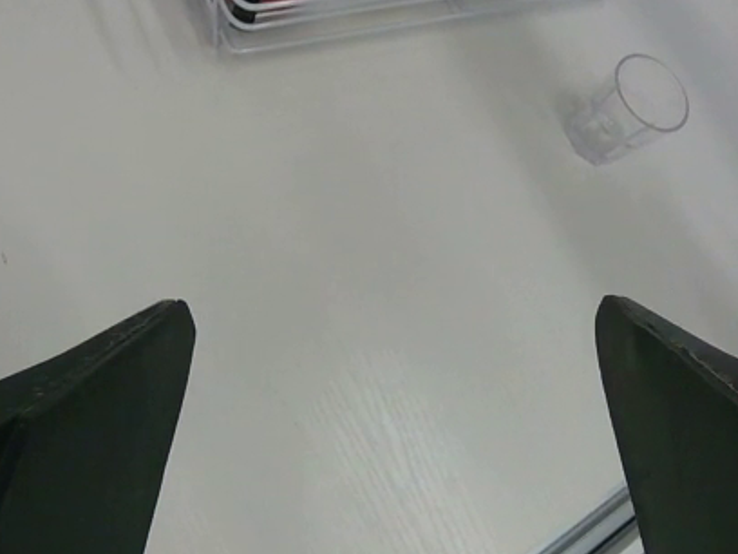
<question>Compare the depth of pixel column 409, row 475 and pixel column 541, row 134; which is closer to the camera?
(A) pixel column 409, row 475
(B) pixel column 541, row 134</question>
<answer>(A) pixel column 409, row 475</answer>
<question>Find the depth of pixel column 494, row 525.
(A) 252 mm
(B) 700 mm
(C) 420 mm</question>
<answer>(C) 420 mm</answer>
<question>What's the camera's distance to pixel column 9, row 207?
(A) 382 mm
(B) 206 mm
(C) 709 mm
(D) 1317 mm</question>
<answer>(A) 382 mm</answer>
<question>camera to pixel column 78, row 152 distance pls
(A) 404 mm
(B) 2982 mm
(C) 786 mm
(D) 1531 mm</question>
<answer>(A) 404 mm</answer>
